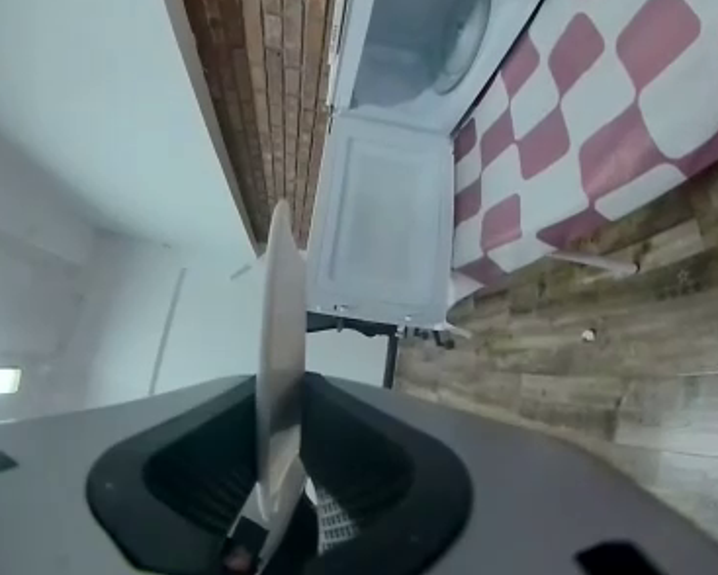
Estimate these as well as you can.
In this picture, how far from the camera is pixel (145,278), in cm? approximately 238.2 centimeters
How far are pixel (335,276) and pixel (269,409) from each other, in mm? approximately 387 millimeters
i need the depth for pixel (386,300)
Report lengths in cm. approximately 48.9 centimeters
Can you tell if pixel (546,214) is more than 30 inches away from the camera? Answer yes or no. no
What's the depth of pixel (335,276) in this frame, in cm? approximately 47.7 centimeters
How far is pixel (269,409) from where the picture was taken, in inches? approximately 3.7 inches
